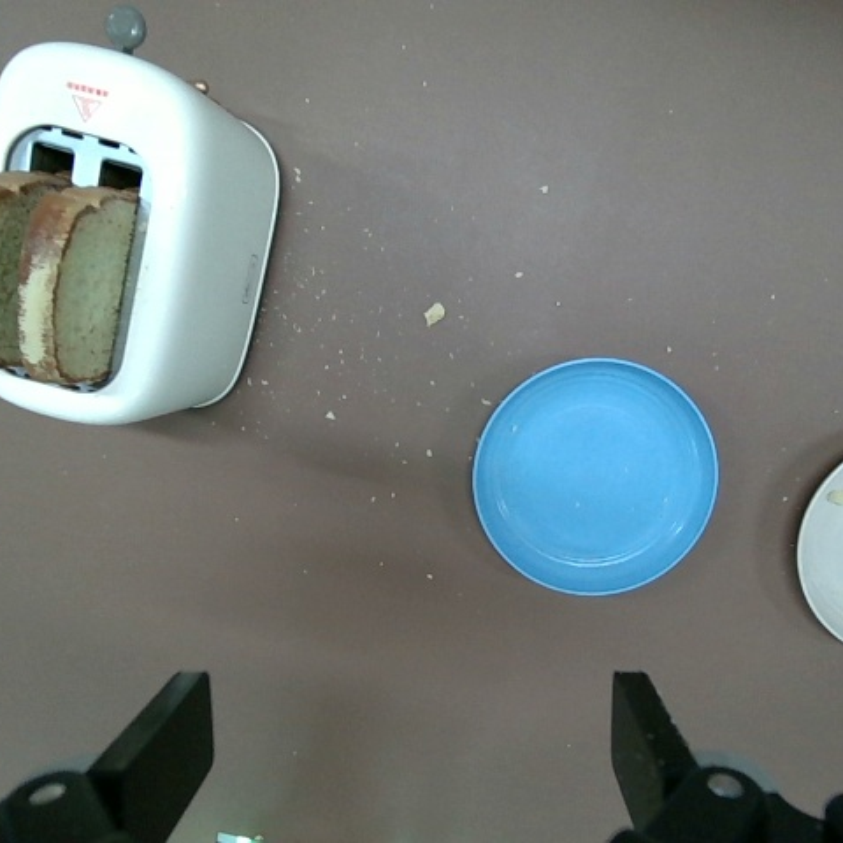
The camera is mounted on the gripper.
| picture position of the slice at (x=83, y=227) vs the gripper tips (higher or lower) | higher |
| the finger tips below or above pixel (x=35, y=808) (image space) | above |
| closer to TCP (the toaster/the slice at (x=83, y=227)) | slice |
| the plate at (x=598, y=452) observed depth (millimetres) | 567 |
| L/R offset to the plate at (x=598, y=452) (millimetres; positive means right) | +126 |
